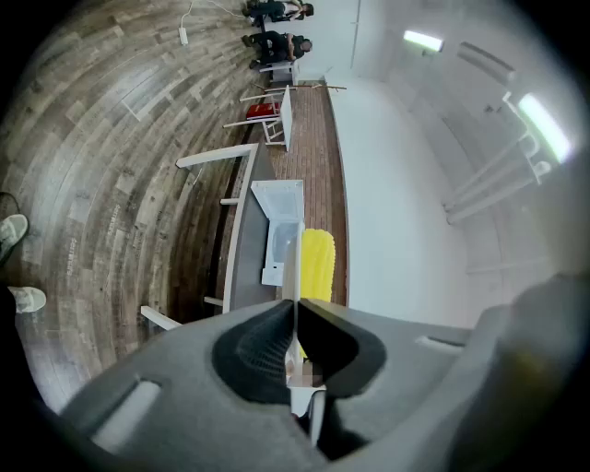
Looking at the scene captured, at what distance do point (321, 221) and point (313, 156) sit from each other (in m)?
0.908

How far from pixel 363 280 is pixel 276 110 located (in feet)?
8.596

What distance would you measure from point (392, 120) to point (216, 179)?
9.142 ft

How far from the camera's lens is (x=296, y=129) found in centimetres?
181.8

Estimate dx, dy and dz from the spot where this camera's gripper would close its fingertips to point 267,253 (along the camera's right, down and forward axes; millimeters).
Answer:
(-183, 78, 765)

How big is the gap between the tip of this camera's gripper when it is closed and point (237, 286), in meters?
0.531

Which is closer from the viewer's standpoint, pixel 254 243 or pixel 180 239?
pixel 254 243

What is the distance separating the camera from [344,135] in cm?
156.4

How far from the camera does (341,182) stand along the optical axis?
5.004 ft

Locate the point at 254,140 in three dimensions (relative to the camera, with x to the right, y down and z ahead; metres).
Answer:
(-0.604, -1.398, 1.817)

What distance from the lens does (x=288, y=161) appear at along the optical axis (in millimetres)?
1657

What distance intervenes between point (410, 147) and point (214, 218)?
276.0 cm

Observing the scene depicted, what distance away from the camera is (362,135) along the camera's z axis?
5.064 feet

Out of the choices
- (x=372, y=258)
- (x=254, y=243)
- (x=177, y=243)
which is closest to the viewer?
(x=254, y=243)

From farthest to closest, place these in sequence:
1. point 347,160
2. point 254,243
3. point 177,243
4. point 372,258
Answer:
1. point 347,160
2. point 372,258
3. point 177,243
4. point 254,243

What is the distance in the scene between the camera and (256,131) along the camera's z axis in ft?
6.163

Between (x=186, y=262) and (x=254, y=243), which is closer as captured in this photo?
(x=254, y=243)

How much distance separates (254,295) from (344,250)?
37.25 inches

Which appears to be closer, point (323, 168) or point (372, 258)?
point (372, 258)

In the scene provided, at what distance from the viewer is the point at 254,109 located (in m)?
1.814

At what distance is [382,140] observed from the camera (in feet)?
4.936

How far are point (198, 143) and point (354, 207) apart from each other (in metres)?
1.633

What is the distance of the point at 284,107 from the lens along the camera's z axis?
1.243m

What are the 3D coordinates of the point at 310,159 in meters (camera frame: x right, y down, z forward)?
(0.192, -0.954, 1.646)

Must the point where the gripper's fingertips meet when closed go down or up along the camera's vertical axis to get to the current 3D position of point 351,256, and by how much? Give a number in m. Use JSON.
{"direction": "down", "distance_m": 0.154}

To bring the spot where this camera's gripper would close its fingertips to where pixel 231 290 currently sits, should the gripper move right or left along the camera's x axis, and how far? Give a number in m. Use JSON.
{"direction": "left", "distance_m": 0.268}

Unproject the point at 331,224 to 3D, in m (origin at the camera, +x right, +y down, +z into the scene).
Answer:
(0.374, -0.094, 1.406)
